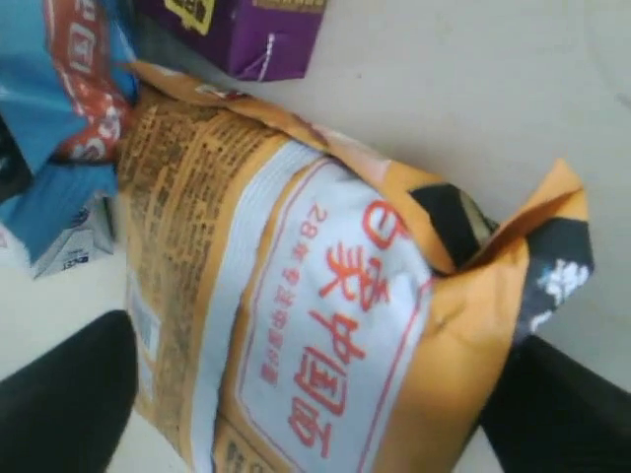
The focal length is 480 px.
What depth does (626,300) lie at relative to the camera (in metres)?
0.089

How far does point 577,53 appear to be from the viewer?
0.085 m

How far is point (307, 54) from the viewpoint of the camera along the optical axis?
123mm

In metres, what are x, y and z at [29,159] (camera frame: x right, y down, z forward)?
(-0.063, -0.013, 0.109)

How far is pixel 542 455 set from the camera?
9.6cm

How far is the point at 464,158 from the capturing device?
10.3cm

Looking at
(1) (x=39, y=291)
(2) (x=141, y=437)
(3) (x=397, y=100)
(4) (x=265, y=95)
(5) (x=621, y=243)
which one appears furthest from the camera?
(1) (x=39, y=291)

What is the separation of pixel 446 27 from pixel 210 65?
0.075 metres

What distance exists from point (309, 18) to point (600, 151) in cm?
7.0

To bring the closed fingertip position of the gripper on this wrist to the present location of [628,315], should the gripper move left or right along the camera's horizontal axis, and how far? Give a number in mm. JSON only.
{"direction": "right", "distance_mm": 58}

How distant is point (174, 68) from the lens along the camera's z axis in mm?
158

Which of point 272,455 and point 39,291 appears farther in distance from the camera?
point 39,291

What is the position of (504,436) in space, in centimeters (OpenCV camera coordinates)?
(4.3, 5.0, 11.0)

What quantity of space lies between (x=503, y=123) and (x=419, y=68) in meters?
0.022

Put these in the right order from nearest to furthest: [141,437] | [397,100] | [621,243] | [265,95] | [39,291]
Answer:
[621,243]
[397,100]
[265,95]
[141,437]
[39,291]

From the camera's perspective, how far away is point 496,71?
3.72 inches

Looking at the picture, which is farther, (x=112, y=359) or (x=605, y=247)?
(x=112, y=359)

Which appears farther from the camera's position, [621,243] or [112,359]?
[112,359]

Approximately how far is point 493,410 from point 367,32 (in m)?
0.090

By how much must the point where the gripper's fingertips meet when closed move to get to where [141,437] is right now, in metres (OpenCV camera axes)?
(-0.088, 0.082, 0.132)

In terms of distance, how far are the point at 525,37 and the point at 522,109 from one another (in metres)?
0.013

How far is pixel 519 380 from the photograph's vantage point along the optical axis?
10.5 centimetres

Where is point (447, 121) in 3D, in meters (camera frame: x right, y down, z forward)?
(0.028, -0.020, 0.103)

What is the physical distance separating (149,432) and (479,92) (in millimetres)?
227

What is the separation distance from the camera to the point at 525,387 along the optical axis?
10.2 cm

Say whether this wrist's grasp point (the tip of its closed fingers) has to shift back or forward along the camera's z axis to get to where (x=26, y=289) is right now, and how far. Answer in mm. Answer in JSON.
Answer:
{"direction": "forward", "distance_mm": 191}

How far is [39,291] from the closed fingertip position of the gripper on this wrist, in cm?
24.0
